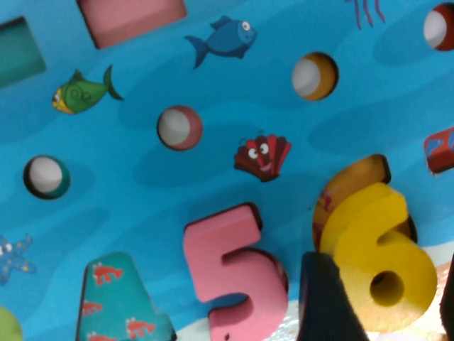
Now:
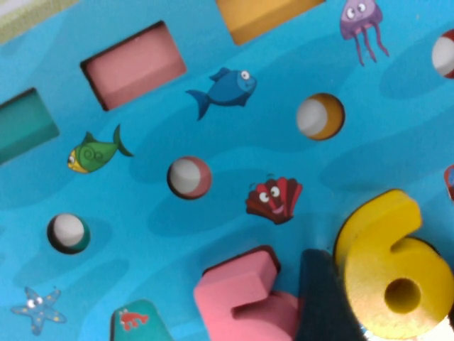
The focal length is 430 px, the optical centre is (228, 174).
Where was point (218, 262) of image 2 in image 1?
[201, 217]
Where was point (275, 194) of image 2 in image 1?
[264, 151]
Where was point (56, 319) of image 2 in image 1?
[24, 268]
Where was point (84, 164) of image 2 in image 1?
[70, 104]
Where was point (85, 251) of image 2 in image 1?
[63, 197]
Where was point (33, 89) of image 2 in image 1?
[22, 19]
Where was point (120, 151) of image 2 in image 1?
[109, 93]
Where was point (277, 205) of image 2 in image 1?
[265, 163]
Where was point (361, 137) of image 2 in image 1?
[352, 100]
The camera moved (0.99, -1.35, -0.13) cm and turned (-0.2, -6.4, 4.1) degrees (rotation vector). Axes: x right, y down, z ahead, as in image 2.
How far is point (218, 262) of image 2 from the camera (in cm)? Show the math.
Match in image 1: (201, 217)
Lens distortion: small
With the camera's turn undone = (201, 217) rotated by (0.2, 6.4, -4.1) degrees = (252, 216)
Disparity in y = 216 - 262 = -46 px
Pixels from centre = 216 - 174 = 42 px
Depth = (focal length * move down - pixels from centre * move ahead) / disparity = (430 * (-1.35) - 42 * (-0.13)) / (-46) = (-580.5 - (-5.46)) / (-46) = -575.04 / (-46) = 12.5 cm
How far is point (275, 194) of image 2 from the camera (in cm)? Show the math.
Match in image 1: (264, 151)
Lens distortion: small
With the camera's turn undone = (264, 151) rotated by (0.2, 6.4, -4.1) degrees = (311, 145)
Disparity in y = 145 - 194 = -49 px
Pixels from centre = 145 - 174 = -29 px
Depth = (focal length * move down - pixels from centre * move ahead) / disparity = (430 * (-1.35) - (-29) * (-0.13)) / (-49) = (-580.5 - 3.77) / (-49) = -584.27 / (-49) = 11.9 cm
